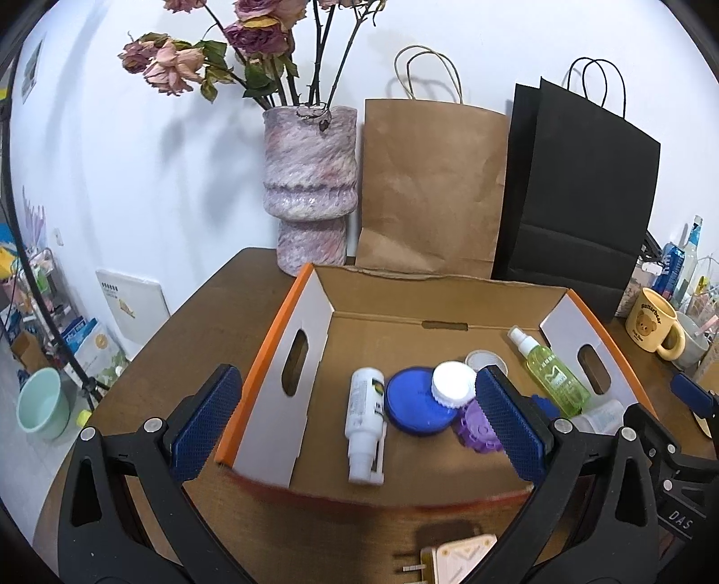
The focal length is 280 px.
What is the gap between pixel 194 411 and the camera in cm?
6.9

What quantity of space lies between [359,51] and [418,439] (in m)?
0.485

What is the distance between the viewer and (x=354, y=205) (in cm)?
35.9

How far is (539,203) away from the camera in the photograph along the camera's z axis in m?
0.280

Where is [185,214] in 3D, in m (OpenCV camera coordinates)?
(-0.367, -0.150, 0.496)

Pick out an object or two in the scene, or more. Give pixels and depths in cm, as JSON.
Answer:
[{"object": "green spray bottle", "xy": [551, 375], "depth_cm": 21.5}, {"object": "white cap", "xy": [453, 384], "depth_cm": 20.2}, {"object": "white pump bottle", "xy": [365, 418], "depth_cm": 18.1}, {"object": "blue lid", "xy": [416, 407], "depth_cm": 20.3}, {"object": "purple cap", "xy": [477, 429], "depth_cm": 17.8}, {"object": "open cardboard box", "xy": [315, 324], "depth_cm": 26.5}]

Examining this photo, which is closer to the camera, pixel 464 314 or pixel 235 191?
pixel 464 314

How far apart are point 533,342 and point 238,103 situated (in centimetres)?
55.6

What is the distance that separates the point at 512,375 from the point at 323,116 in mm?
348

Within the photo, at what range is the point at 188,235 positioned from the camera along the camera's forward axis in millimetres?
522

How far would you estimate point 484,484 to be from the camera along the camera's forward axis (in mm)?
152

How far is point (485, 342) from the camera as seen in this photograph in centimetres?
29.2

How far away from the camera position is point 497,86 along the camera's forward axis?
294 millimetres

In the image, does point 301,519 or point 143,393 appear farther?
point 143,393

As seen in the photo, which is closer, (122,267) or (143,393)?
(143,393)

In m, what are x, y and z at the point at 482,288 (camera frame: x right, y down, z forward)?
(0.139, 0.004, 0.287)

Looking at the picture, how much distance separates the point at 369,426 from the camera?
17.7 cm

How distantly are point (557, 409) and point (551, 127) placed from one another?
312mm
